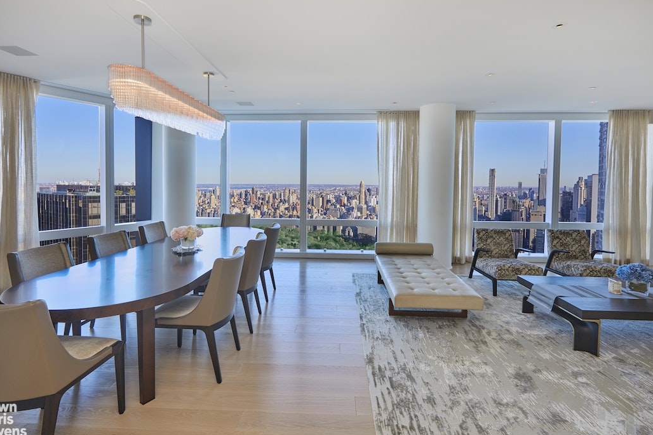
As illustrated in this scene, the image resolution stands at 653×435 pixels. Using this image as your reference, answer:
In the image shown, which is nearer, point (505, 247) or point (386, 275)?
point (386, 275)

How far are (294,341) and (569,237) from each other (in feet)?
15.2

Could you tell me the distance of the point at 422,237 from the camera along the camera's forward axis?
20.6 feet

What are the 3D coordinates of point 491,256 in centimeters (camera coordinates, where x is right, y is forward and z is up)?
(243, 549, -58)

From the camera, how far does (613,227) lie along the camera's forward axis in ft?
21.3

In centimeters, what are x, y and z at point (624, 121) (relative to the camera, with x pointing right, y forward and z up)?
(510, 639, 165)

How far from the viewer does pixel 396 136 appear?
21.8ft

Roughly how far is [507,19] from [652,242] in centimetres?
586

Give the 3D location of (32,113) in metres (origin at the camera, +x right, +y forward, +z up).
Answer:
(-3.74, 4.66, 1.33)

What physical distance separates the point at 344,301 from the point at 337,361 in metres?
1.46

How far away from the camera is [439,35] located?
10.6 ft

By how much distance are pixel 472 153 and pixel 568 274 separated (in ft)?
8.26

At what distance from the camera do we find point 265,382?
2.55 metres

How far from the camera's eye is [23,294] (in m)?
2.06

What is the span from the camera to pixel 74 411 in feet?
7.18

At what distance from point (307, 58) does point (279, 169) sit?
135 inches

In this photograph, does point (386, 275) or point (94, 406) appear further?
point (386, 275)

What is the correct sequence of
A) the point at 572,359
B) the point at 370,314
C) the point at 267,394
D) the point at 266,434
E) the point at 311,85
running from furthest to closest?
the point at 311,85, the point at 370,314, the point at 572,359, the point at 267,394, the point at 266,434

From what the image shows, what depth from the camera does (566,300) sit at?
3.28 metres

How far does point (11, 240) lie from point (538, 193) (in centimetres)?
814

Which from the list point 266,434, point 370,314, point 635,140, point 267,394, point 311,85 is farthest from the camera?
point 635,140

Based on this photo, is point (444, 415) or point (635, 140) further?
point (635, 140)

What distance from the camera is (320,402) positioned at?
2.35m
